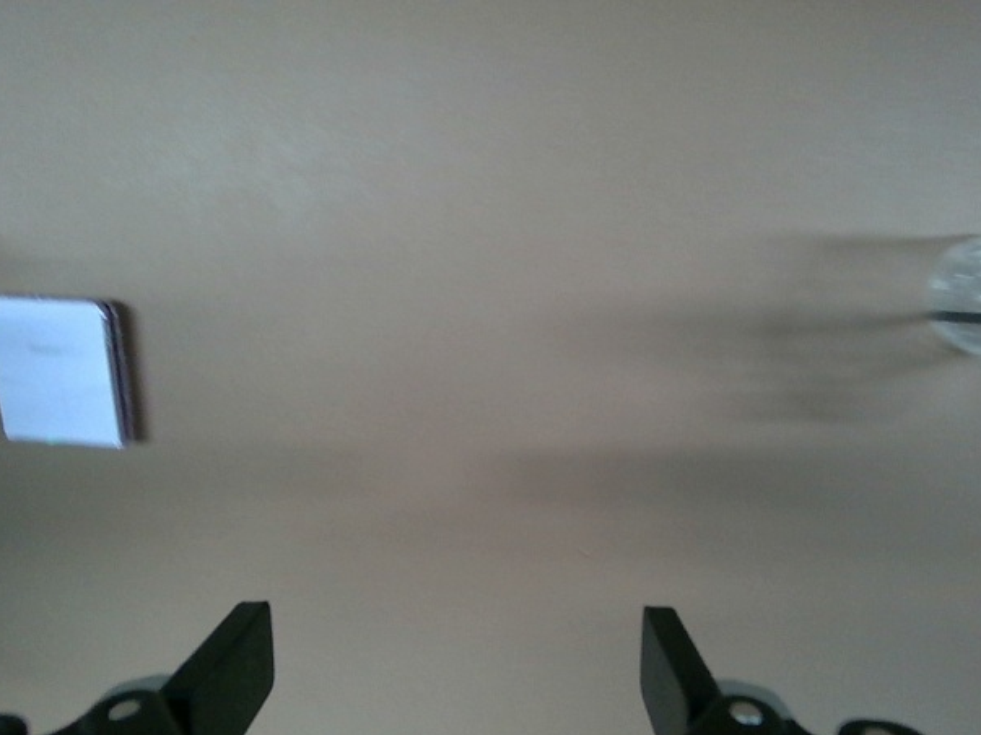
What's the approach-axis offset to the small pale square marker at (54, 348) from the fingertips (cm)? 19.9 cm or so.
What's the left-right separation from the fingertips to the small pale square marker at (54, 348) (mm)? 242 mm left or so.
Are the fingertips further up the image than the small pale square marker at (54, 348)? No.
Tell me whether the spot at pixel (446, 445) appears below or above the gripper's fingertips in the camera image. In the camera image, the spot at pixel (446, 445) is above the gripper's fingertips.
